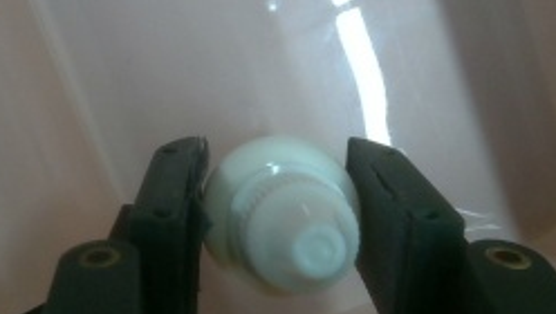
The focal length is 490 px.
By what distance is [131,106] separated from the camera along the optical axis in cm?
15.2

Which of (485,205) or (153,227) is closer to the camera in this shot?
(153,227)

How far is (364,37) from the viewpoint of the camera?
6.22 inches

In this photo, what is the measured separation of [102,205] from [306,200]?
102 mm

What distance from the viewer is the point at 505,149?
0.556ft

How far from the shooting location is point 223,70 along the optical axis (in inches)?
6.08

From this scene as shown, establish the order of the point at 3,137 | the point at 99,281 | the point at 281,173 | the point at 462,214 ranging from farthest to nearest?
the point at 462,214 > the point at 3,137 > the point at 281,173 > the point at 99,281

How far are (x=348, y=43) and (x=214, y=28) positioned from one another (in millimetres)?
43

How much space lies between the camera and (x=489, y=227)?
0.174 m

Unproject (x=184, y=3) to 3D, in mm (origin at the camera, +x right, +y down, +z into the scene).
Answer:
(-29, -48, 149)

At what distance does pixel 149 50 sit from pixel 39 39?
35 mm

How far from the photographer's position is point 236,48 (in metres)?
0.154

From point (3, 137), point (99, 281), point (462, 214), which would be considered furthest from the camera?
point (462, 214)

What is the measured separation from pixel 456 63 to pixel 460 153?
3.0cm

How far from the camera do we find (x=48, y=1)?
5.67 inches

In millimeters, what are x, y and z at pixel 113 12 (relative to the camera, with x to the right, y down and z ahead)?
(-52, -45, 147)

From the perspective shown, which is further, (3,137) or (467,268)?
(3,137)

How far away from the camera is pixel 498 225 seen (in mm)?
174

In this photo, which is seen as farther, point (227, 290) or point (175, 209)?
point (227, 290)

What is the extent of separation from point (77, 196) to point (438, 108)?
12.2 centimetres

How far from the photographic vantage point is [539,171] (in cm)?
17.2

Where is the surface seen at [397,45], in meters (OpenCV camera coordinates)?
(0.038, -0.036, 0.160)
